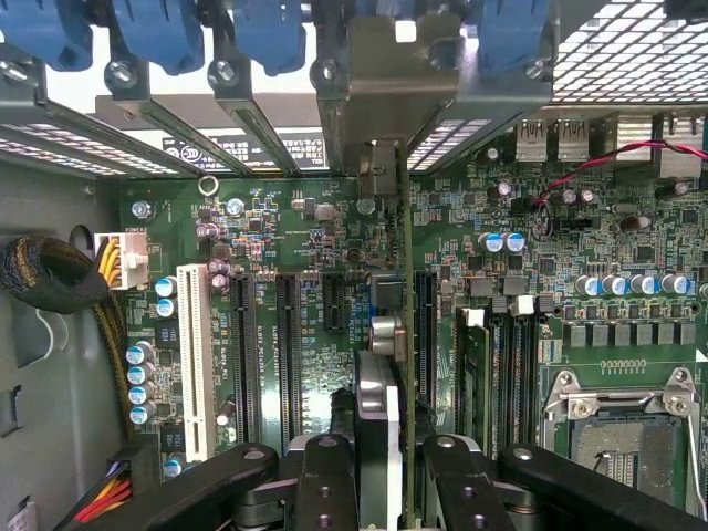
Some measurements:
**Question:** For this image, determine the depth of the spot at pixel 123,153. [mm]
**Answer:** 136 mm

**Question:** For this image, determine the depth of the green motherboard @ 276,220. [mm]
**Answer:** 195 mm

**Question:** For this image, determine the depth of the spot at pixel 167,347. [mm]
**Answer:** 194 mm

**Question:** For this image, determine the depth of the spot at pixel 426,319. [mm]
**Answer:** 192 mm

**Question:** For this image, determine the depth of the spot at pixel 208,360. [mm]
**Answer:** 193 mm

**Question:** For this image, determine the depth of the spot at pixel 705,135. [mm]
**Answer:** 174 mm

